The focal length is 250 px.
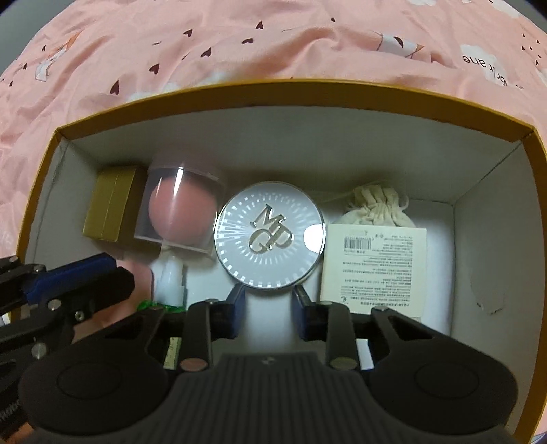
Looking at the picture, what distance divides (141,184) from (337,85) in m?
0.15

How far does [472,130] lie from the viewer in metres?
0.09

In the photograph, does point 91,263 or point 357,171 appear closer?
point 91,263

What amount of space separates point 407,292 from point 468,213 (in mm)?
81

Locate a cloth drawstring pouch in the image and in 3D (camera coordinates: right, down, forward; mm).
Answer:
(376, 205), at (71, -17, 160)

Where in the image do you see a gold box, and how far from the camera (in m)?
(109,205), 0.164 m

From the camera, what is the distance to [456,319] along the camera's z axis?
148 millimetres

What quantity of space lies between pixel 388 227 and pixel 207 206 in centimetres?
12.2

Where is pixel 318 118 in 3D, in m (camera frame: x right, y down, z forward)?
(0.024, -0.054, 0.114)

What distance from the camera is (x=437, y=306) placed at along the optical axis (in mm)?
159

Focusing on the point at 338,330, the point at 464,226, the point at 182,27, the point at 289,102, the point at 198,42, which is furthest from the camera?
the point at 182,27

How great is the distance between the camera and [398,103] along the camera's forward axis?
0.09 meters

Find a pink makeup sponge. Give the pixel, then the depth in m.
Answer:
(179,213), 0.166 m

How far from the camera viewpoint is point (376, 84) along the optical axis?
8.8 cm

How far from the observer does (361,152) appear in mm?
135

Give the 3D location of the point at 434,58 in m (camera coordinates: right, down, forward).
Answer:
(0.186, -0.193, 0.195)

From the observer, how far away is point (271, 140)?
137 mm

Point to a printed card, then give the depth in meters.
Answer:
[374,266], 0.151 meters

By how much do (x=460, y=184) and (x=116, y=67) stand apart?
33.9cm

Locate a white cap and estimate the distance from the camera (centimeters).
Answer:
[171, 277], 18.5 centimeters

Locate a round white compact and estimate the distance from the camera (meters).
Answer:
(270, 234), 0.170 meters

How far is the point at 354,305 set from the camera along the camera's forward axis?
15.0 cm

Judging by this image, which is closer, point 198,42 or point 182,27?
point 198,42
